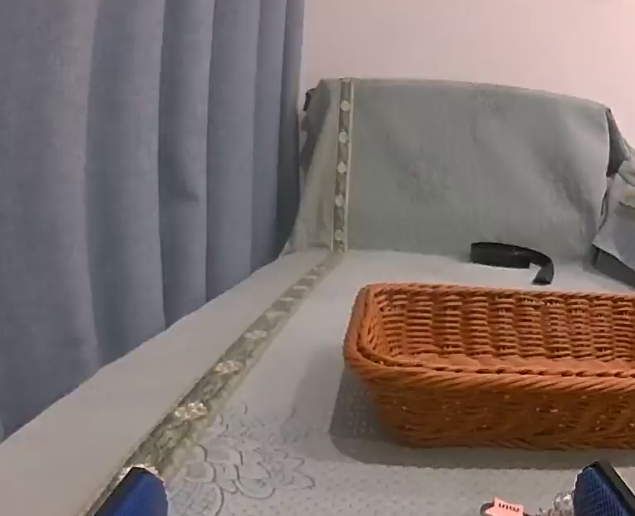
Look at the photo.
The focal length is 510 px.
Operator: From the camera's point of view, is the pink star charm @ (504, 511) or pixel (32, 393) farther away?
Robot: I'd go with pixel (32, 393).
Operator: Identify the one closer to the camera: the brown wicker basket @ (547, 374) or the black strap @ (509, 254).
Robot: That's the brown wicker basket.
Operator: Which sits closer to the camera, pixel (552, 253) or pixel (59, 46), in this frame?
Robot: Pixel (59, 46) is the nearer one.
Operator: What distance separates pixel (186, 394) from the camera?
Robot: 383 mm.
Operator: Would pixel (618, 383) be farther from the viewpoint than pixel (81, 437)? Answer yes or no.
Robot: No
